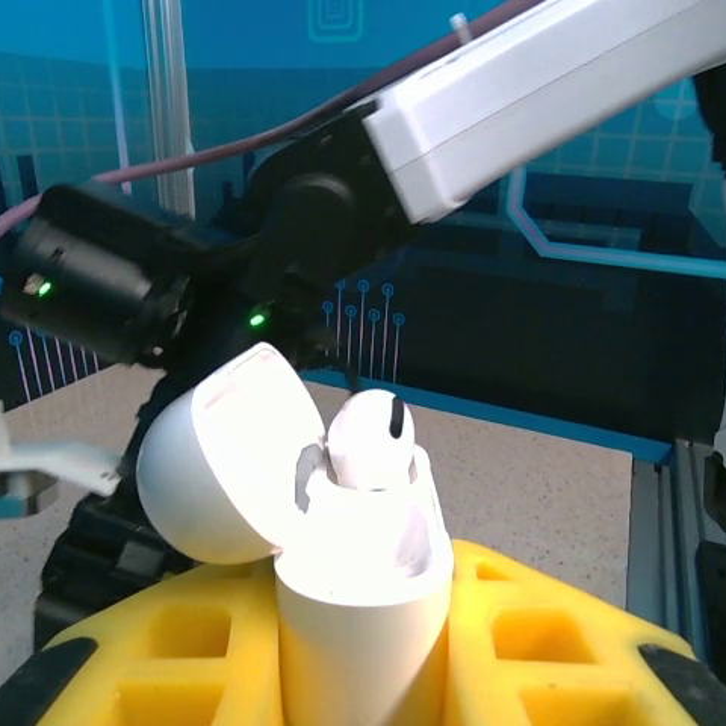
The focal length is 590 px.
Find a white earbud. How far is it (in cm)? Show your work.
Pixel: (372, 431)
Opposite edges: (327, 440), (413, 440)
Span in pixels = 413 − 327 = 86 px
Real span ≈ 1.4 cm
Distance from the camera = focal length × real span / span in pixels = 590 × 1.4 / 86 = 9.6 cm
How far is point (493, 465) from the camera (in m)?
0.638
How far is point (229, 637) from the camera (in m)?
0.069
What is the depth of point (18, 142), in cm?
67.5
